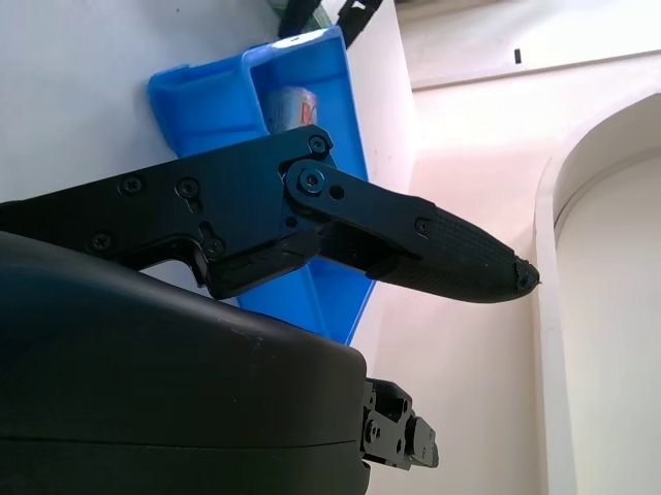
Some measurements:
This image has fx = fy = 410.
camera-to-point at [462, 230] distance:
0.093 m
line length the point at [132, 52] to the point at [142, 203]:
0.179 m
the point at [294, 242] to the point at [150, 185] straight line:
0.029 m
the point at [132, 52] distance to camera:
0.207 m
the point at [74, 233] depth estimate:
0.067 m
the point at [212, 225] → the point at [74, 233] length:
0.022 m
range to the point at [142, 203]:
0.072 m
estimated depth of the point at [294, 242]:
0.082 m
